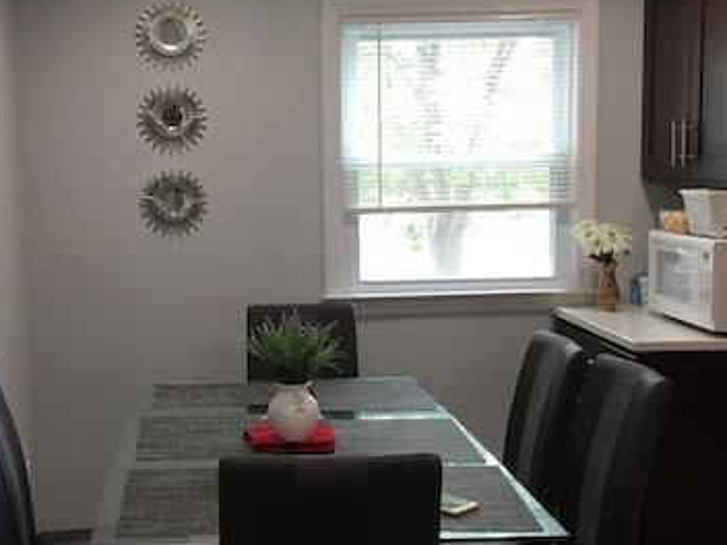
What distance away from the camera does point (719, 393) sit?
3.52 meters

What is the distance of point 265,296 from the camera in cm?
420

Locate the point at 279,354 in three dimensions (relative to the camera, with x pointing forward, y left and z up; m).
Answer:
(2.67, 0.21, -0.21)

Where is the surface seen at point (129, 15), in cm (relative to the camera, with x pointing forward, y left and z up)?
(402, 90, 99)

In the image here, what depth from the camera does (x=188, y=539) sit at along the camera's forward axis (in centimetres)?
218

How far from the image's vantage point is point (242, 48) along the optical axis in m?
4.09

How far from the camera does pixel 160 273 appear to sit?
13.6 ft

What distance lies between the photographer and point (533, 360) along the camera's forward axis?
131 inches

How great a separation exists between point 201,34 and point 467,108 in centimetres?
108

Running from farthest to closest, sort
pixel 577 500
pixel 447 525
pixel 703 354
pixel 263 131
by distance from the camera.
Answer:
pixel 263 131 → pixel 703 354 → pixel 577 500 → pixel 447 525

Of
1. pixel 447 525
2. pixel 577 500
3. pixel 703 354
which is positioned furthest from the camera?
pixel 703 354

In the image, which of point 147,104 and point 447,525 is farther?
point 147,104

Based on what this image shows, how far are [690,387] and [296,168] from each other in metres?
1.66

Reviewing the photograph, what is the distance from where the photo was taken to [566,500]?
9.48 feet

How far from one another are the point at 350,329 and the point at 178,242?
31.8 inches

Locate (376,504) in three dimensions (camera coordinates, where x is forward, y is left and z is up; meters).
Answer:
(1.93, -0.02, -0.42)

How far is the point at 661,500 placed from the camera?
353 cm

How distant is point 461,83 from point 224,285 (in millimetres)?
1226

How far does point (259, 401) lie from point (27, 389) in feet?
4.14

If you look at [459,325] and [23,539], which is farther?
[459,325]

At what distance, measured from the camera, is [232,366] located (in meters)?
4.21

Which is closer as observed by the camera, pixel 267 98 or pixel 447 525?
pixel 447 525

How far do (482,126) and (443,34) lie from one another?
1.29 feet
